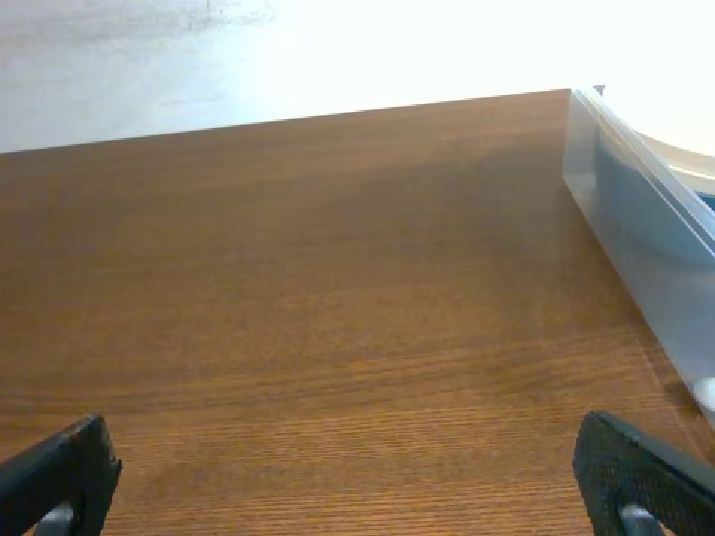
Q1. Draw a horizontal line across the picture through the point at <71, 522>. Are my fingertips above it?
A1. Yes.

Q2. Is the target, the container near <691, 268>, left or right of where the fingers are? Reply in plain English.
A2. To bring the tool in line with the container near <691, 268>, nudge it right.

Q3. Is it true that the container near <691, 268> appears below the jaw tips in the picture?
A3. No.

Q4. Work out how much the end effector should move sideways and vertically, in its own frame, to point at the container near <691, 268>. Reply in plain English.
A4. Aligning the claw with the container near <691, 268> in the gripper's own frame takes 17.0 cm right and 3.2 cm down.

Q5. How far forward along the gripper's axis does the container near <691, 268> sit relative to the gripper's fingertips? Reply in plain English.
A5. The remaining forward travel before the fingers are even with the container near <691, 268> is 14.3 cm.

